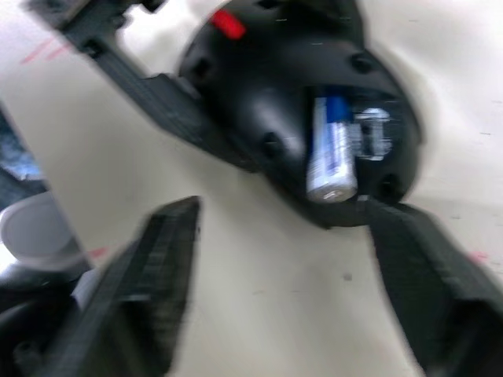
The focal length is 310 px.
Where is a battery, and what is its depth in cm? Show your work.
Pixel: (332, 157)
Edges: (331, 96), (331, 203)
Span in the image = 203 - 96 = 107 px
Actual span ~ 3.6 cm
Distance from the camera = focal length * actual span / span in the image = 310 * 3.6 / 107 = 10.4 cm
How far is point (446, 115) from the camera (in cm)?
11.8
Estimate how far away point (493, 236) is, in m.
0.108
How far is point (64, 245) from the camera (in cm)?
30.7
